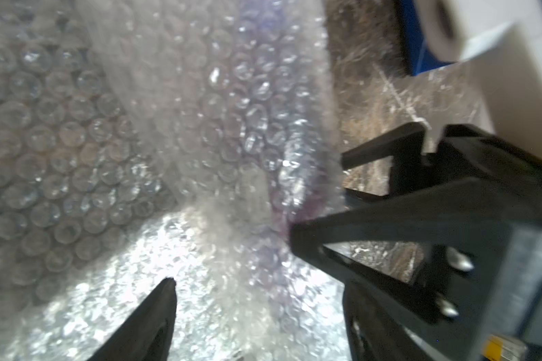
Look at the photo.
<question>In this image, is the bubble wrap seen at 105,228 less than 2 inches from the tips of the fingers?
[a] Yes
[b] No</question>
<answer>b</answer>
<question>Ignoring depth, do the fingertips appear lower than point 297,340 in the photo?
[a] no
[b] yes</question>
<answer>a</answer>
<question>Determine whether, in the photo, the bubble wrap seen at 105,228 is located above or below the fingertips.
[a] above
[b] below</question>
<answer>a</answer>
